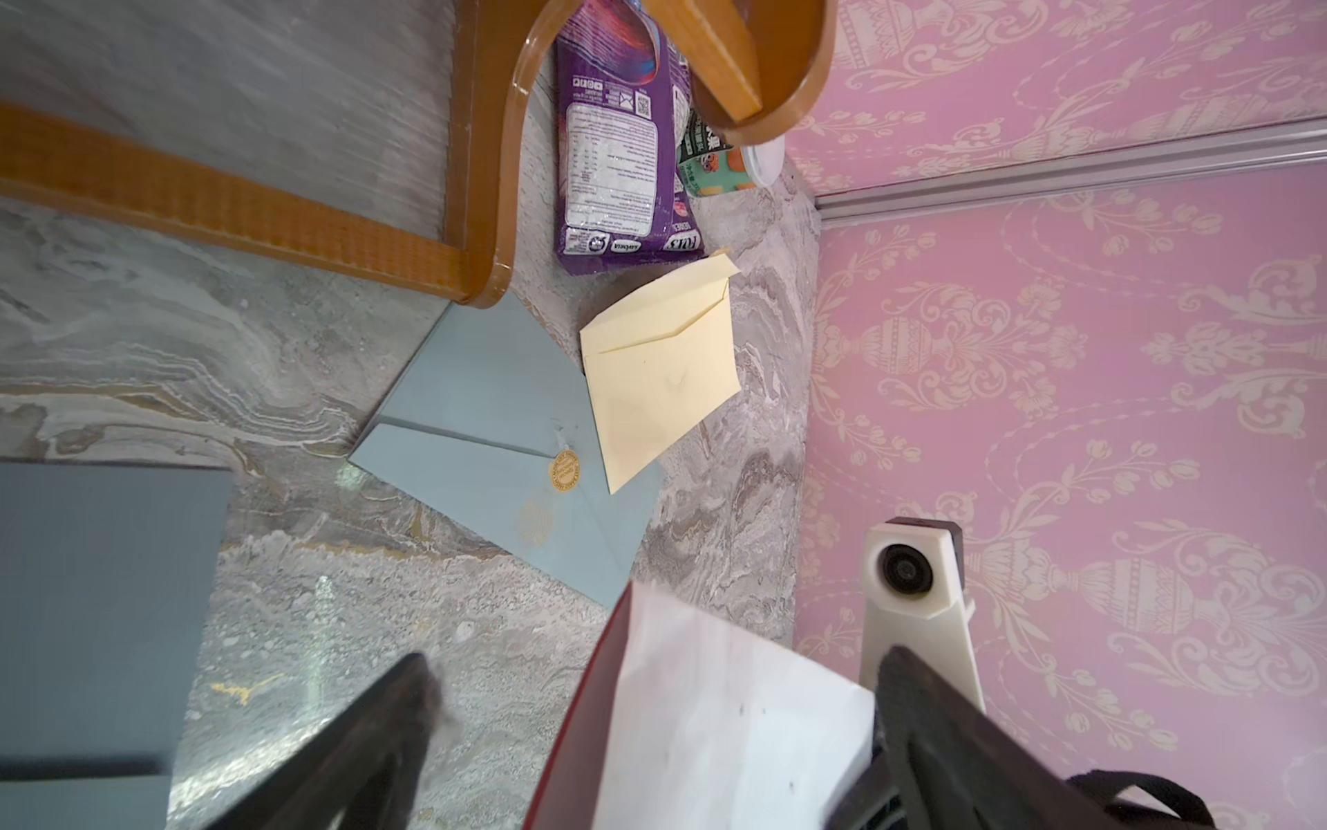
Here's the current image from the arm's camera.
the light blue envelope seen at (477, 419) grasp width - 4.3 inches
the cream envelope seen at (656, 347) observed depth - 14.6 inches
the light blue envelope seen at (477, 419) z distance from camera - 9.5 inches
